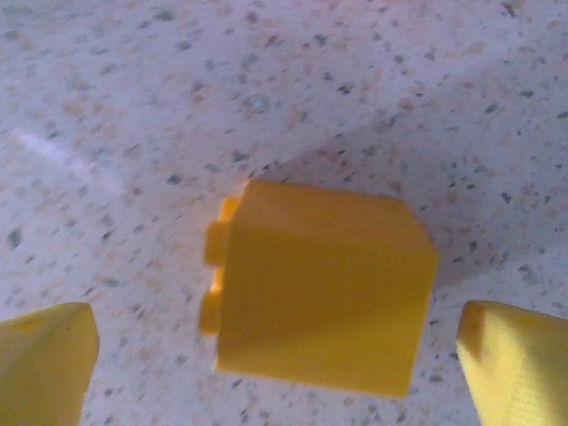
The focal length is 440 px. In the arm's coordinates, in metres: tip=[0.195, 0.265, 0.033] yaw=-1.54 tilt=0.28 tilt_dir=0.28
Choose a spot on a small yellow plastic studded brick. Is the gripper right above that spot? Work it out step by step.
Small yellow plastic studded brick: pixel (319, 286)
Going straight down, the gripper lands at: (276, 324)
Offset right in the image ≈ 0.008 m
Offset up in the image ≈ 0.014 m
Image right, in the arm's axes = (cos(yaw), sin(yaw)) = (cos(-1.54), sin(-1.54)) = (0.031, -1.000)
Image up, in the arm's axes = (-sin(yaw), cos(yaw)) = (1.000, 0.031)
Move = offset right · image right + offset up · image up = 0.008 · (0.031, -1.000) + 0.014 · (1.000, 0.031) = (0.014, -0.008) m
Target = tip + move = (0.195, 0.265) + (0.014, -0.008) = (0.209, 0.257) m
Length of the move = √(0.014² + (-0.008)²) = 0.016 m
Lined up (within 0.02 m)? 0.016 < 0.02, so yes
